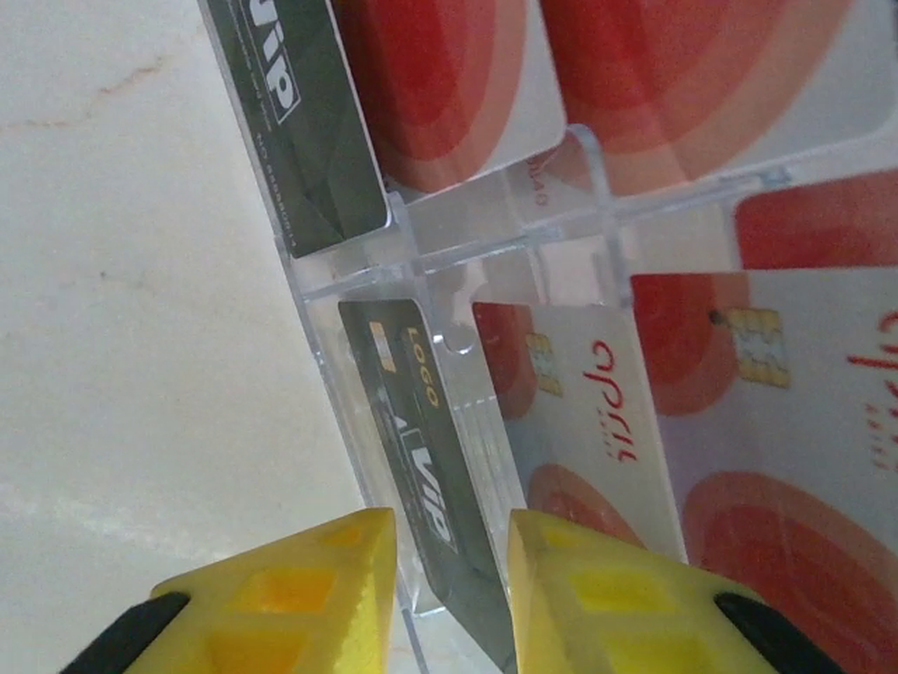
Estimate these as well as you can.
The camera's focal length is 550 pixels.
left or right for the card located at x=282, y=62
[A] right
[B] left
[B]
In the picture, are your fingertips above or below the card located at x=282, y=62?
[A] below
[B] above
[A]
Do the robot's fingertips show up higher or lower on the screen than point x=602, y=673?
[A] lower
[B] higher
[B]
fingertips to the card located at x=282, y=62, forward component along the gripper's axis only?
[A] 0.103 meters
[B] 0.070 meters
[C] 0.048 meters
[C]
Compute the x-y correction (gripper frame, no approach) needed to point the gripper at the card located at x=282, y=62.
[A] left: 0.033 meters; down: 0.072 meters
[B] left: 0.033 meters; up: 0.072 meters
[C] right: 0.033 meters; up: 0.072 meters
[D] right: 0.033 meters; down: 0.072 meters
[B]
